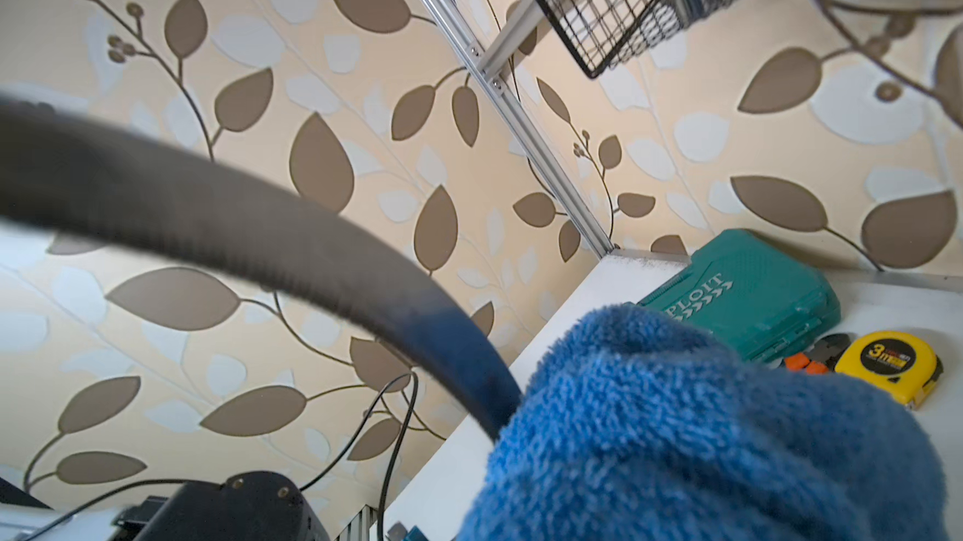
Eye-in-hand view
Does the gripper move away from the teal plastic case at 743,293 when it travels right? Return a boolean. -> False
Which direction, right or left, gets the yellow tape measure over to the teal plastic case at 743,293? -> Left.
